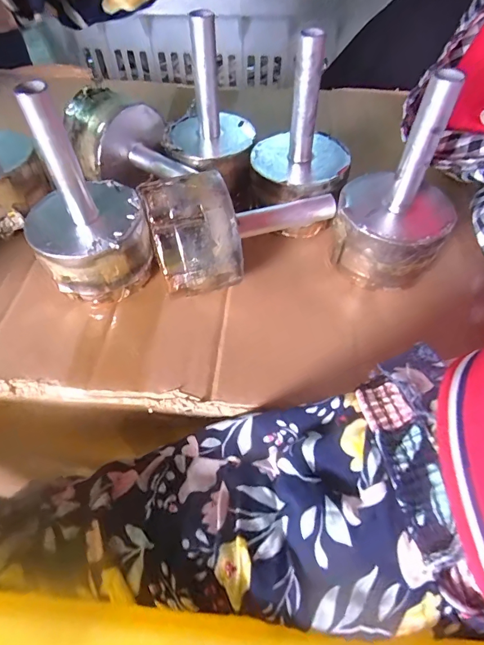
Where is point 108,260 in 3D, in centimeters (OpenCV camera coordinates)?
(-6.9, -3.2, 20.1)

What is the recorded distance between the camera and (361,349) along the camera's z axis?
0.21 meters

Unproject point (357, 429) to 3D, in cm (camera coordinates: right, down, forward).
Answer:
(4.5, 4.2, 15.1)

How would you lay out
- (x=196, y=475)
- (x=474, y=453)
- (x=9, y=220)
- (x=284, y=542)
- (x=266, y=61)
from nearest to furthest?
(x=474, y=453)
(x=284, y=542)
(x=196, y=475)
(x=9, y=220)
(x=266, y=61)

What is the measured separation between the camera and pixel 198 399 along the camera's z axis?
0.19 m

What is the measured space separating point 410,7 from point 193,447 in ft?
1.56

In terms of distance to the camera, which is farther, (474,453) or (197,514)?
(197,514)

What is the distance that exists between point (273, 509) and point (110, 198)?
183mm

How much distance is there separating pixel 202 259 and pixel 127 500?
12.2cm

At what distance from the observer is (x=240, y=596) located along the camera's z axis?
0.464 ft

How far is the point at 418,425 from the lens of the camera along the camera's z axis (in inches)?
5.45

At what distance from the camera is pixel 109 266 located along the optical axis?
0.20 meters

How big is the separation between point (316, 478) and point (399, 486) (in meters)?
0.03

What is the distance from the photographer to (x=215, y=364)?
20.1cm

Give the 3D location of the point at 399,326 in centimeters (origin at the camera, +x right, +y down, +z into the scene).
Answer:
(8.9, 0.2, 22.0)

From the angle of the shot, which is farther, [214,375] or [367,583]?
[214,375]

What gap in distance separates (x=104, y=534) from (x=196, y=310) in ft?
0.38

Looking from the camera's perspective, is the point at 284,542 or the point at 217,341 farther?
the point at 217,341

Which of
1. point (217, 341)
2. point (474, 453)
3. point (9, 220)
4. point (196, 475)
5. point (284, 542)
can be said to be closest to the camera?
point (474, 453)

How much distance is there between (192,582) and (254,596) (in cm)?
2.6

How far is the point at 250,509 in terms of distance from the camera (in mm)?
160

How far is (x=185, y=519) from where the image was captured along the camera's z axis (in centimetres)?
16.7

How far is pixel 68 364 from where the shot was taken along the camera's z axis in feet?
0.67
